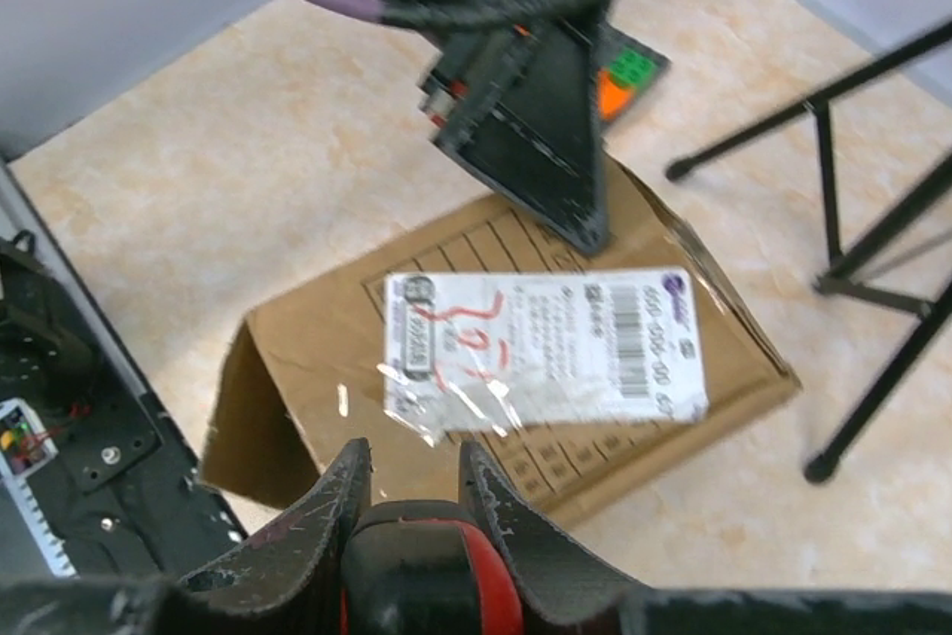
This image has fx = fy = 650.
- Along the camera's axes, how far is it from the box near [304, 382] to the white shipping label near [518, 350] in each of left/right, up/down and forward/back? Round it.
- Right by 3 in, then up by 1 in, then forward by 0 in.
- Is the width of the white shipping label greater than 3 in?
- No.
